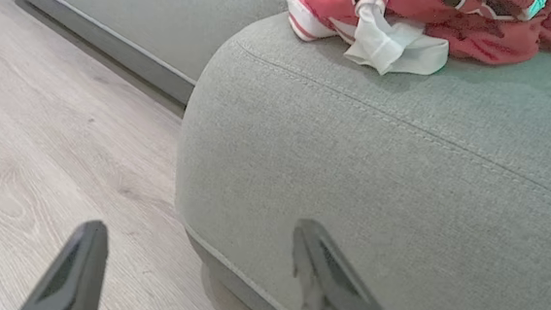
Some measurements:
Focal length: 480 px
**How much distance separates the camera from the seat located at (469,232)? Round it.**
The camera is 0.34 m from the seat located at (469,232).

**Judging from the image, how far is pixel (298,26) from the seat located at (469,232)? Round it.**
approx 0.24 m

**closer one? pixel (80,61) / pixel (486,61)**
It looks like pixel (486,61) is nearer.

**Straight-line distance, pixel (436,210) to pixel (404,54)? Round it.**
Roughly 0.14 m in a straight line.

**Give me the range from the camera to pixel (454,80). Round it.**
0.40 m.

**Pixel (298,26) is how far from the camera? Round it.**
It's 0.46 m away.

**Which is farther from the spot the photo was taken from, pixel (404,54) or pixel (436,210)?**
It would be pixel (404,54).

